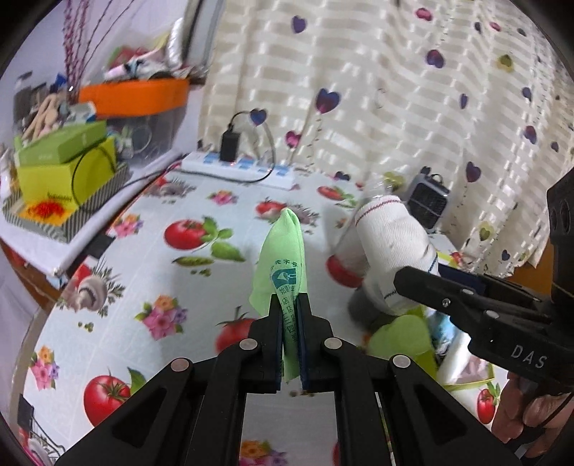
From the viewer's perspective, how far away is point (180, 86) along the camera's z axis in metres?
0.381

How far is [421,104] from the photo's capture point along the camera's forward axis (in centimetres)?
43.1

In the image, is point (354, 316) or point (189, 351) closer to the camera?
point (189, 351)

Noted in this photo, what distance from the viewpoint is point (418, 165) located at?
546 millimetres

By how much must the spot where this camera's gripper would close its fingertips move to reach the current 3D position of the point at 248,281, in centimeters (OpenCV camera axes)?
(-4.7, 1.2, 13.8)

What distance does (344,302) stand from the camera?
0.279 meters

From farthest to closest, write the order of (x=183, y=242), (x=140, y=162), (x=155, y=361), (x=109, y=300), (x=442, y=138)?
(x=442, y=138), (x=140, y=162), (x=183, y=242), (x=109, y=300), (x=155, y=361)

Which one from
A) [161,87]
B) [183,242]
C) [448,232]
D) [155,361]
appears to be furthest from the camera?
[448,232]

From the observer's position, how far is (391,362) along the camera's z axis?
66 mm

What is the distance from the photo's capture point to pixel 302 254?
0.426ft

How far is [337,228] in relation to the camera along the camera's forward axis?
1.333 feet

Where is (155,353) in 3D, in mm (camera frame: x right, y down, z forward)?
(-129, 109, 170)

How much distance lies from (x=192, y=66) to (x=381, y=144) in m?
0.545

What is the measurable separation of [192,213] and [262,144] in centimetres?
30.9

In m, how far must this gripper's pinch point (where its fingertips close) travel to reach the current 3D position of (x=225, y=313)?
0.126

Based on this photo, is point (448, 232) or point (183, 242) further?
point (448, 232)

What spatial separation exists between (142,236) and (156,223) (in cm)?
3.5

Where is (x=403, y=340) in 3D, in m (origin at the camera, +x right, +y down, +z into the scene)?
(0.114, 0.094, 0.179)

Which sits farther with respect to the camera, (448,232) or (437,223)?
(448,232)

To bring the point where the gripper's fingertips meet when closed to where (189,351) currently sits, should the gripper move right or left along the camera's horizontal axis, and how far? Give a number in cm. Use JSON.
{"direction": "left", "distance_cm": 9.6}

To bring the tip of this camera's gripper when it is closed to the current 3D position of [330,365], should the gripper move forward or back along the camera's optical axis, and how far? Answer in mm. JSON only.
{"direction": "back", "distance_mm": 60}

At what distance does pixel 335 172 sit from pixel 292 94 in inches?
9.84

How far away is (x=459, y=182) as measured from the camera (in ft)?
1.777

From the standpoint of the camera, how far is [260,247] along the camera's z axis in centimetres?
32.0

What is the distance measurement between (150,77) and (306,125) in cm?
39.4

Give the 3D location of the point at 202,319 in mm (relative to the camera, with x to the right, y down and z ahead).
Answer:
(-90, 81, 215)

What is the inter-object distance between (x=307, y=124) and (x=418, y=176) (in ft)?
1.014
